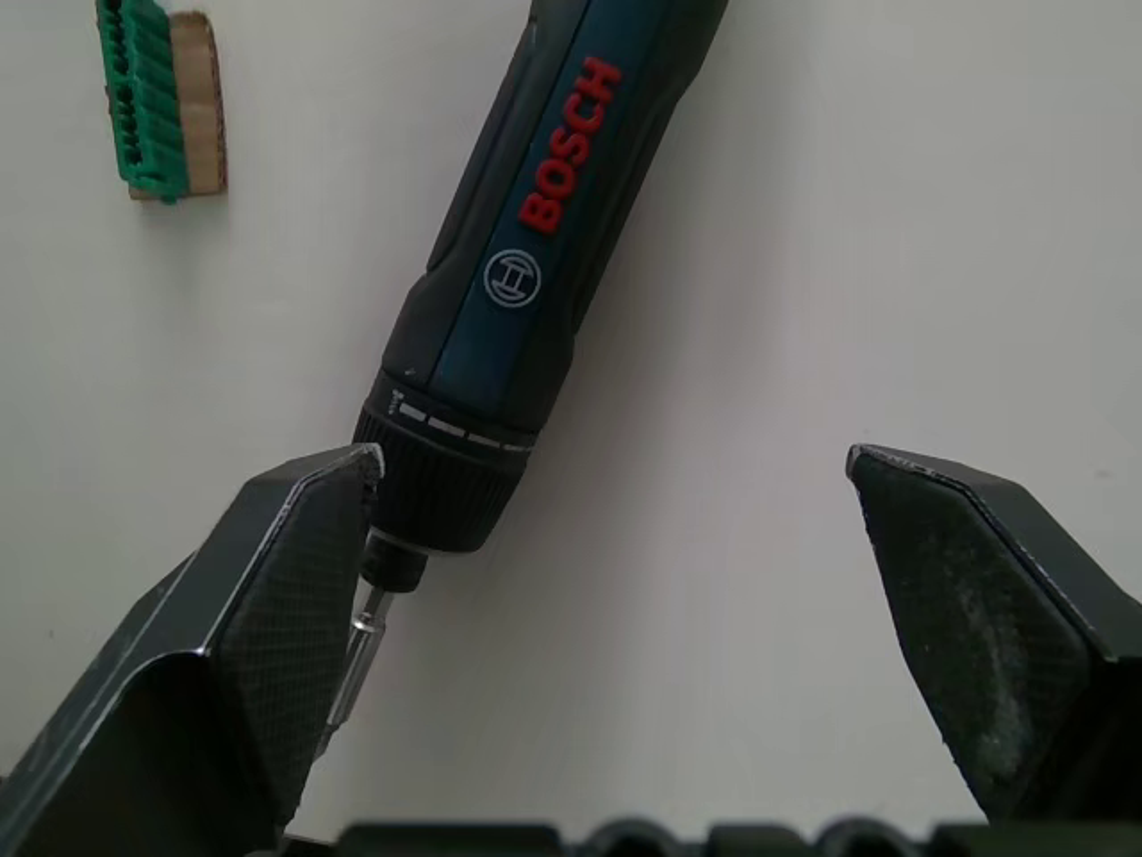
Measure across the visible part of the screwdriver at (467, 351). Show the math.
Physical span ≈ 3.8 cm
Edges: (397, 321), (557, 391)
Span in pixels = √((557 - 397)² + (391 - 321)²) = 175 px
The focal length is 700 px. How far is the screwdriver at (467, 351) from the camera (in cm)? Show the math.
Distance = focal length × physical span / span in pixels = 700 × 3.8 / 175 = 15.2 cm
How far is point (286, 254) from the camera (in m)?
0.182
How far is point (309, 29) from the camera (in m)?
0.176
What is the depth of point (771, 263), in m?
0.169
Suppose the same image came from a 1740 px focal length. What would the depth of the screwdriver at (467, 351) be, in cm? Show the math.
Distance = focal length × physical span / span in pixels = 1740 × 3.8 / 175 = 37.8 cm
